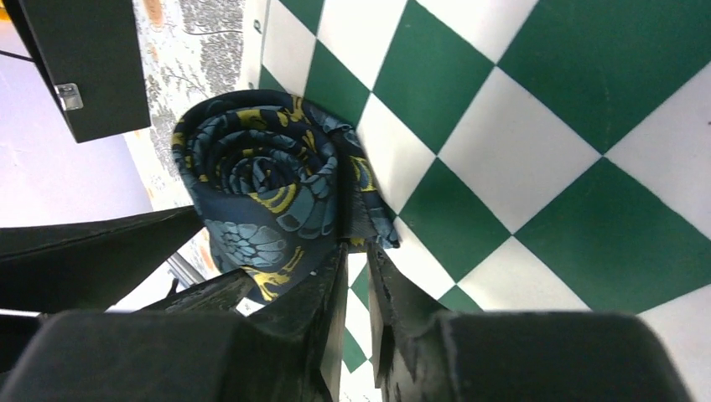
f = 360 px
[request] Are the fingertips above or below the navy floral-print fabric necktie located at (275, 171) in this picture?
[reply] In the picture, the fingertips are below the navy floral-print fabric necktie located at (275, 171).
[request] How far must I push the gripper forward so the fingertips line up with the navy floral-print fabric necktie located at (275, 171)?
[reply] 0.045 metres along the approach axis.
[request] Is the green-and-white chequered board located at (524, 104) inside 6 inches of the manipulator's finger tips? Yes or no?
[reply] Yes
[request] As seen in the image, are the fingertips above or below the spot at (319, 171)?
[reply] In the image, the fingertips are below the spot at (319, 171).
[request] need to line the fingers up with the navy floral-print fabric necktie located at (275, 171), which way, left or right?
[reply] Pretty sure it's left.
